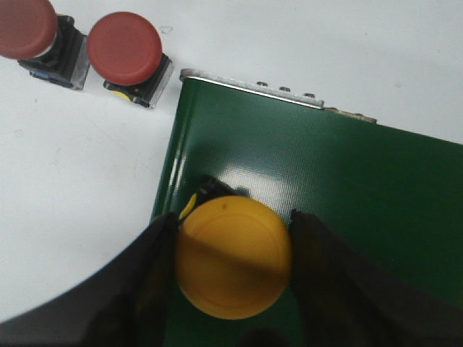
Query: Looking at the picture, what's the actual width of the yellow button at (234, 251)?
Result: about 3.8 centimetres
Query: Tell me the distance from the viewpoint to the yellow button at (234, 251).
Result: about 11.7 centimetres
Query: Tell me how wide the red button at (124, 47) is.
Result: about 3.8 centimetres
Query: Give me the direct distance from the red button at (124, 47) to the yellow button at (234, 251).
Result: about 12.5 centimetres
